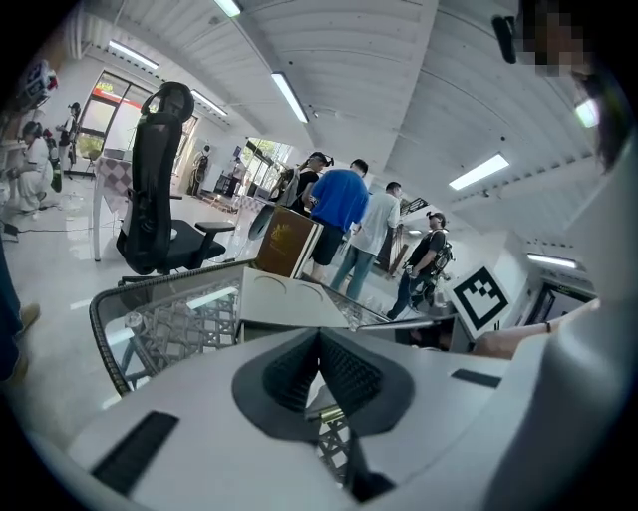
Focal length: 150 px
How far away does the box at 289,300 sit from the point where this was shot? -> about 328 mm
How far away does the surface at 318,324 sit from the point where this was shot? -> about 296 mm
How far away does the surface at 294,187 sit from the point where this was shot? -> about 1399 mm
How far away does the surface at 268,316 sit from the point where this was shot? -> about 250 mm
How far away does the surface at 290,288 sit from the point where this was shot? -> about 376 mm
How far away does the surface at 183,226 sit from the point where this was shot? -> about 850 mm
